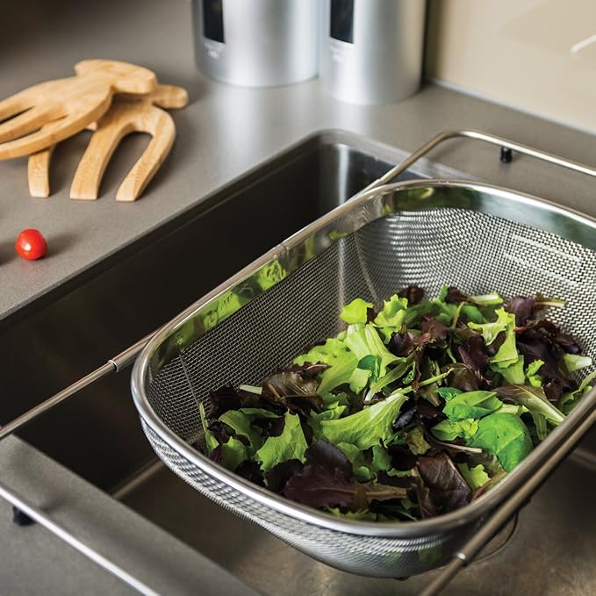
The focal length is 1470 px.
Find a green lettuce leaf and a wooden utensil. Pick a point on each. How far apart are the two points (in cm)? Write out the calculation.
Green lettuce leaf: pixel (365, 424), depth ≈ 97.0 cm
Wooden utensil: pixel (109, 141), depth ≈ 119.2 cm
Offset across the image ≈ 28.9 cm
Depth offset = 119.2 - 97.0 = 22.2 cm
Distance = √(offset across the image² + depth offset²) = √(28.9² + 22.2²) = 36.4 cm
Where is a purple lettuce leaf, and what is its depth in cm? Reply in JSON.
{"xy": [337, 489], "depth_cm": 89.4}
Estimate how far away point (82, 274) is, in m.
1.070
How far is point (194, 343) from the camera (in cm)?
100.5
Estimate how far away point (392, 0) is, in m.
1.196
